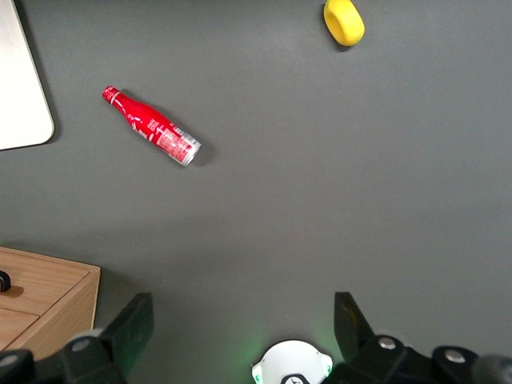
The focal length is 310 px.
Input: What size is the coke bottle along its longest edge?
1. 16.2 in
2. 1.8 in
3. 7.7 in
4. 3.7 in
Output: 3. 7.7 in
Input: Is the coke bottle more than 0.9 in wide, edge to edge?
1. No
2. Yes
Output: 2. Yes
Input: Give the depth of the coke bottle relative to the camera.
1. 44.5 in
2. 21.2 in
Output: 2. 21.2 in
